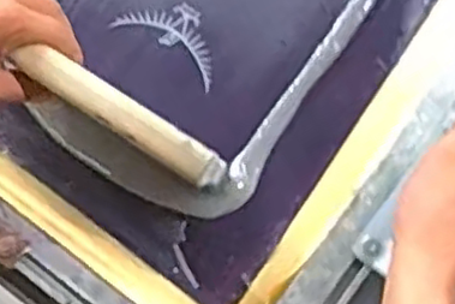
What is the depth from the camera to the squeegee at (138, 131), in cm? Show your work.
Edges: (11, 61), (237, 208)
Actual span across the line of sight ≈ 18.3 cm
Span in the image = √((237 - 11)² + (208 - 61)²) = 270 px
Focal length ≈ 790 px
Depth = focal length × actual span / span in the image = 790 × 18.3 / 270 = 53.5 cm
